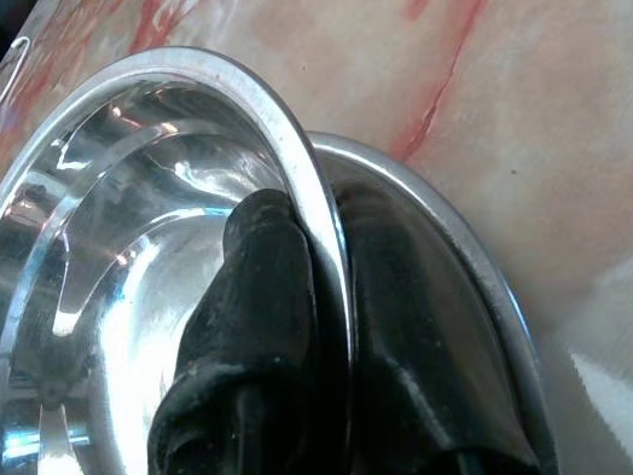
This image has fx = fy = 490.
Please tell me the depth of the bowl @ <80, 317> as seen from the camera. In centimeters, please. 15.8 cm
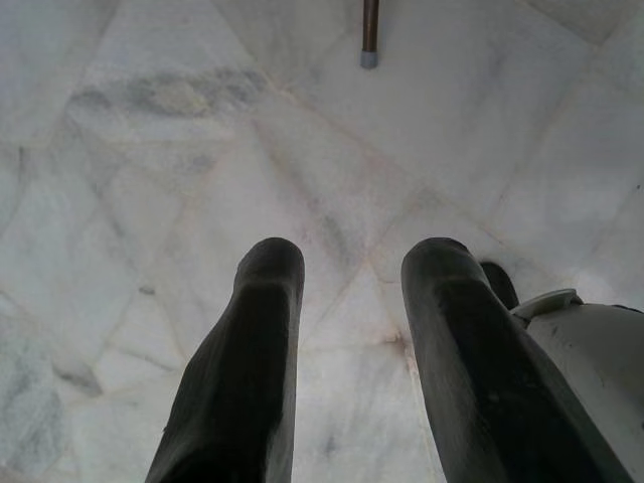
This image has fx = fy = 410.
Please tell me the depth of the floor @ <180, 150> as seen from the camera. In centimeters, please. 68.8 cm
